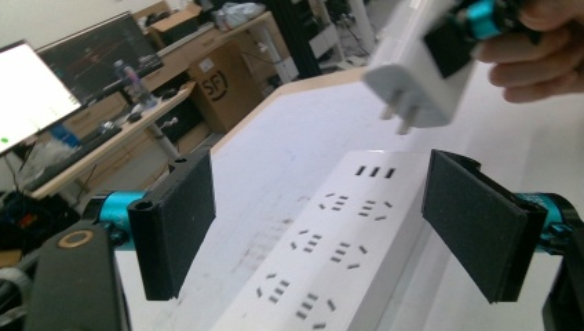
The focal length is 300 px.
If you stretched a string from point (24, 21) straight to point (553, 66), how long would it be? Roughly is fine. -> 325 centimetres
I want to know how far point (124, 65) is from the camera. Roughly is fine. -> 144 centimetres
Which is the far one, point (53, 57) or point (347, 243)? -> point (53, 57)
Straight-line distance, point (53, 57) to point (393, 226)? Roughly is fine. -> 181 centimetres
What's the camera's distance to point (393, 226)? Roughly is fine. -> 20 centimetres
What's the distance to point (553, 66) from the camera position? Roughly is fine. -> 18 centimetres
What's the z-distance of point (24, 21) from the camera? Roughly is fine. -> 230 centimetres
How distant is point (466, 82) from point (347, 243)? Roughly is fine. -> 12 centimetres
